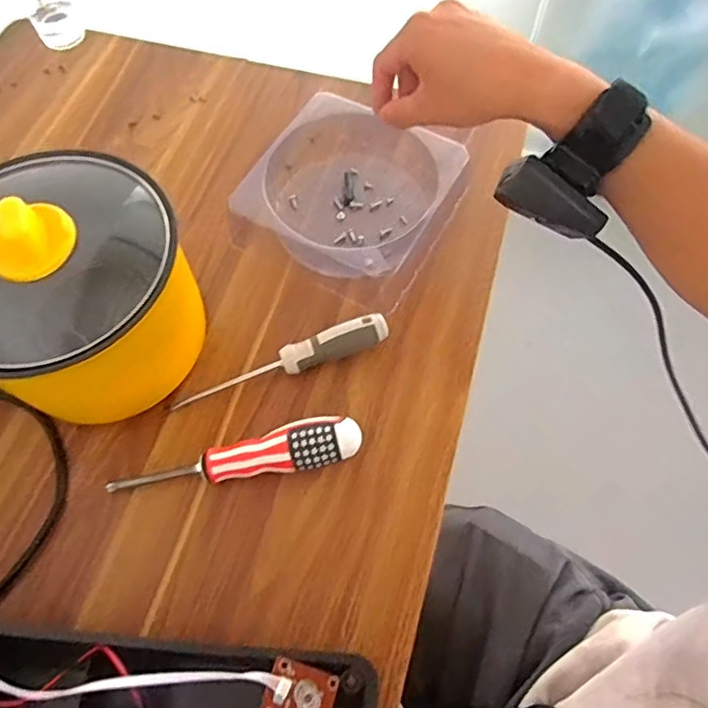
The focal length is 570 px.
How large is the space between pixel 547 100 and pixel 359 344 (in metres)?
0.213

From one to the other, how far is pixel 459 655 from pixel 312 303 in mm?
339

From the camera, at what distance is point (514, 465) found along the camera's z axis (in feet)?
2.290

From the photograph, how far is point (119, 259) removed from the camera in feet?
1.452

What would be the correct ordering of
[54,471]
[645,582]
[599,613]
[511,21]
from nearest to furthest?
[54,471], [599,613], [645,582], [511,21]

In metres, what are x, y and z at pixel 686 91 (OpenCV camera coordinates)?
(0.707, -0.558, 1.211)

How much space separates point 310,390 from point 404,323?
0.097 metres

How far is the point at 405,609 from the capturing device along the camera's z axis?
0.391m

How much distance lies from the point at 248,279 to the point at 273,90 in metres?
0.235

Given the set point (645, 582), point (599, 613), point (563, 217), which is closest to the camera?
point (563, 217)

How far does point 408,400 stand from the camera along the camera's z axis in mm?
447

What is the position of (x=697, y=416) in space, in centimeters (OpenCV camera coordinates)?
(28.1, 5.2, 46.6)

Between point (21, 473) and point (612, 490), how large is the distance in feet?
1.951

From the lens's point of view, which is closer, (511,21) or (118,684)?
(118,684)

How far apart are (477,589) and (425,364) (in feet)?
0.770

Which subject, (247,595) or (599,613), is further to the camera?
(599,613)

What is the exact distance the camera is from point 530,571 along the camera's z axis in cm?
53.1

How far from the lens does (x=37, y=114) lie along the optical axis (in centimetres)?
60.2

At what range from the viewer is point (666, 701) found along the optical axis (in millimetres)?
325

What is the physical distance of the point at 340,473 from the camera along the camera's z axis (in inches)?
16.81

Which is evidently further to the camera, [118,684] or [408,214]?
[408,214]

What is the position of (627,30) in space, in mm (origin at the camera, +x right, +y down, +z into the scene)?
(563, -665, 1172)

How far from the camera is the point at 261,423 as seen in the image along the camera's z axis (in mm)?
444
